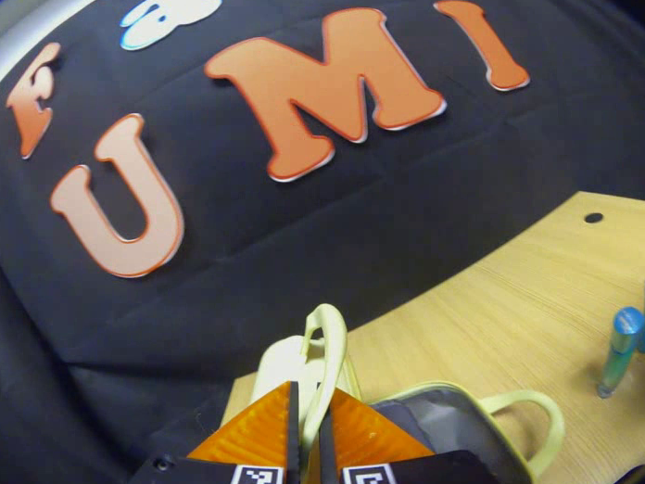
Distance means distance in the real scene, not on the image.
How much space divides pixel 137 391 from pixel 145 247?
47.6cm

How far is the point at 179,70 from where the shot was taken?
0.43m

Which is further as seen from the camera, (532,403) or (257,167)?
(257,167)

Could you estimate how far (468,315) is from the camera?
0.52 meters

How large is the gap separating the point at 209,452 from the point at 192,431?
81.7 centimetres

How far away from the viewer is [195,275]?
55.6 cm

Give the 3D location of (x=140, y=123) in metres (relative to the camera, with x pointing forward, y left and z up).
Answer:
(0.446, 0.340, 0.263)

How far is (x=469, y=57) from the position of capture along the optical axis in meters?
0.48

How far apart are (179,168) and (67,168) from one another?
0.973 ft

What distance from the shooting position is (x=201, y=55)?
0.42 metres

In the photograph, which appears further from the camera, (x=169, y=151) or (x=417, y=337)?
(x=417, y=337)

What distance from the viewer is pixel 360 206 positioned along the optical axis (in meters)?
0.56

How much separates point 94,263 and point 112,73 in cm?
47.9

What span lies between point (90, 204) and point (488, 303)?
850 millimetres

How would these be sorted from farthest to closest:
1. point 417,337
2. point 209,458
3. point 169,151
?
1. point 417,337
2. point 169,151
3. point 209,458

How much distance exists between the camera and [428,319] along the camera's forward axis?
57.5 centimetres

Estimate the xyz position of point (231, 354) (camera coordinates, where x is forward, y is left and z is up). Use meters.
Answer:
(0.632, 0.214, -0.302)

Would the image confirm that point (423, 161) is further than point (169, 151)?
Yes

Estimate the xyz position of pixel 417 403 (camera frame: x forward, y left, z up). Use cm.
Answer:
(33.7, -13.5, -24.9)

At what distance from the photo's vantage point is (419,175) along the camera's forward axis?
0.56 m

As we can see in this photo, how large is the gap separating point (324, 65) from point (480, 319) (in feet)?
1.99

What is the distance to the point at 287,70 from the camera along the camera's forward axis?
451mm

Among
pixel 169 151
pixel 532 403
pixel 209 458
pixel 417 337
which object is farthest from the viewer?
pixel 417 337
